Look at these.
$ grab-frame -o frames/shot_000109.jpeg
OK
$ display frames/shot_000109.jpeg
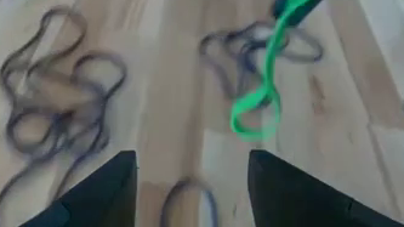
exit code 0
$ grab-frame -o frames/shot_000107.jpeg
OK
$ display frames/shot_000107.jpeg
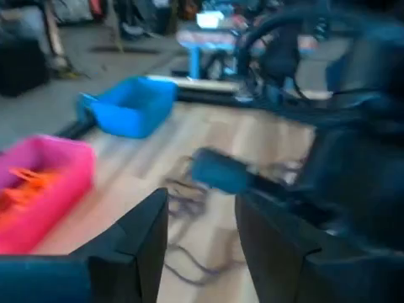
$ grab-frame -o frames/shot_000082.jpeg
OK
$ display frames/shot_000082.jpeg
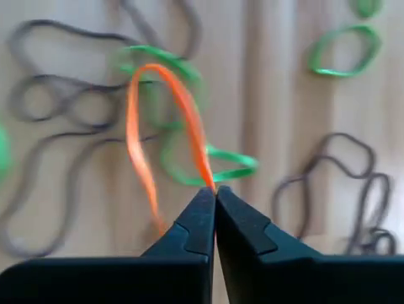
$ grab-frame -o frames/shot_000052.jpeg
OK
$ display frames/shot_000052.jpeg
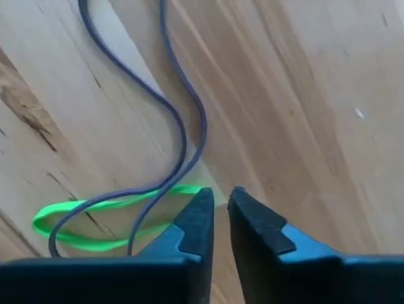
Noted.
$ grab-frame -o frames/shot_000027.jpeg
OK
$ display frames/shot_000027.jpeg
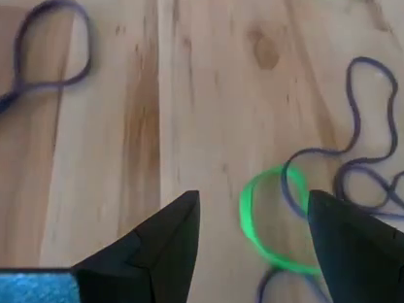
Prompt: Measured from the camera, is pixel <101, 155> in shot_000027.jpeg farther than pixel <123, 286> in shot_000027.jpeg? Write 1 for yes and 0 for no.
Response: 1

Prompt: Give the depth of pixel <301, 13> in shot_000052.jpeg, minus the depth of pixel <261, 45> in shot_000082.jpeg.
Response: -0.115 m

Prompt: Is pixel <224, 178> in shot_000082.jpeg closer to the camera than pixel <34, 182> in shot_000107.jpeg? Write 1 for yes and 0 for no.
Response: 1

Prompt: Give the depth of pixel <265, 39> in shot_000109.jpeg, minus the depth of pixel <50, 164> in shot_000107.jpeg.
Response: -0.074 m

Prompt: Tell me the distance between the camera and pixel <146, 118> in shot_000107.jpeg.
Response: 0.538 m

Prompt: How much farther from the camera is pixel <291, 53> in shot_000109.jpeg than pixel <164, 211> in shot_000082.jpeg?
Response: 0.170 m

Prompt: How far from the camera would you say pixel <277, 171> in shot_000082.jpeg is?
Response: 0.221 m

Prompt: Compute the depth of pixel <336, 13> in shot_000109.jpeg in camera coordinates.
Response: 0.431 m

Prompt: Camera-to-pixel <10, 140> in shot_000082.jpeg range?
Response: 0.157 m

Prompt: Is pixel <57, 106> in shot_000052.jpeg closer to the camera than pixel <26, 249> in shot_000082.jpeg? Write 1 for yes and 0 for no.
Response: 1

